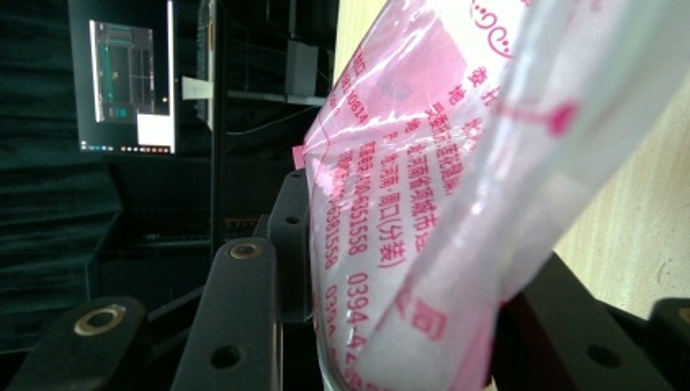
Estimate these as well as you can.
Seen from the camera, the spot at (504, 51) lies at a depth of 80 mm.
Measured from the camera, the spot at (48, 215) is 2181 mm away.
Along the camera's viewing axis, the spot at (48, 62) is 1970 mm out.
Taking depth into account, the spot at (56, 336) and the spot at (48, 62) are 2615 mm apart.
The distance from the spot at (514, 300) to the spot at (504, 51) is 54 mm.
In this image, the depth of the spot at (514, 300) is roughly 65 mm.
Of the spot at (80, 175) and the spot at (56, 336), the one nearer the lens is the spot at (56, 336).
